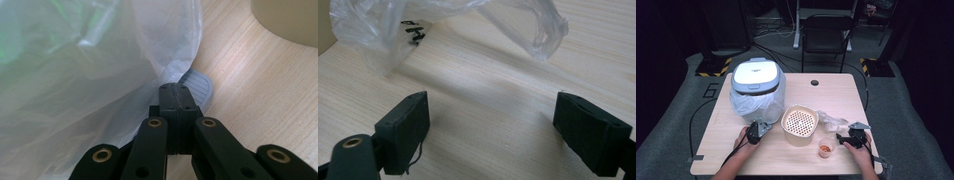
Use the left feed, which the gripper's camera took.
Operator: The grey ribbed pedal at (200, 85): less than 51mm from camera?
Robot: No.
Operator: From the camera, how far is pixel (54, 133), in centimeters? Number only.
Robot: 6
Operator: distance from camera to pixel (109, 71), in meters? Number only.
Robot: 0.05
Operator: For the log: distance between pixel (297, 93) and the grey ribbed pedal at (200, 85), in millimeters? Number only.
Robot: 62
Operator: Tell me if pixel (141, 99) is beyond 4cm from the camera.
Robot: Yes.
